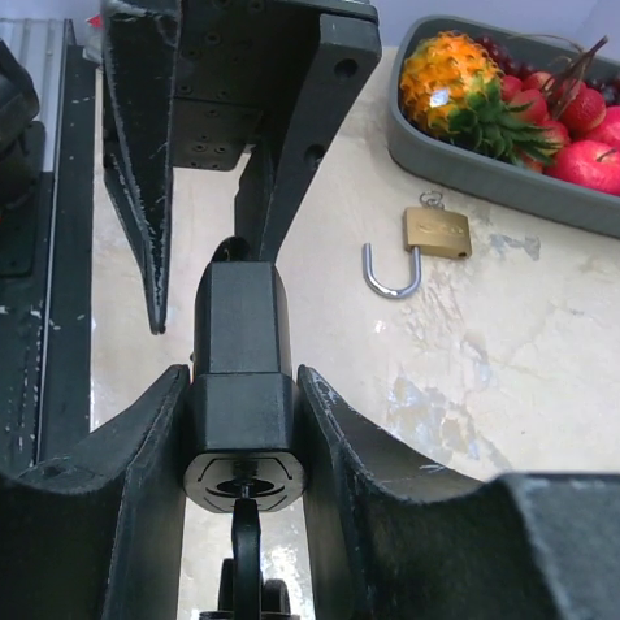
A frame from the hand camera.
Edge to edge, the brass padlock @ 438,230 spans 6.8 cm.
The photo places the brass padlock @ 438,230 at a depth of 51.8 cm.
